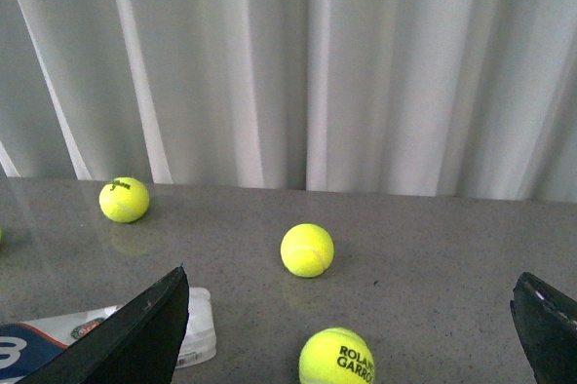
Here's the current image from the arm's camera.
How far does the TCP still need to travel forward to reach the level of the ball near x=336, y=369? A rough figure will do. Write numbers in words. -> thirteen centimetres
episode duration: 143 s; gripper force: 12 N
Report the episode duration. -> The episode duration is 143 s.
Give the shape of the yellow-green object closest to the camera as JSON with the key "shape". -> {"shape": "sphere"}
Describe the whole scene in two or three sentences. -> Several yellow-green tennis balls sit on a dark grey speckled surface, along with a white, blue and red packaged item at the lower left. A pale grey curtain hangs behind the surface. Two dark gripper fingers reach in from the lower left and right.
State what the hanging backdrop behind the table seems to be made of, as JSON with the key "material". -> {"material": "fabric"}
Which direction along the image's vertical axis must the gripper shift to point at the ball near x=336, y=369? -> down
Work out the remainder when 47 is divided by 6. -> The remainder is 5.
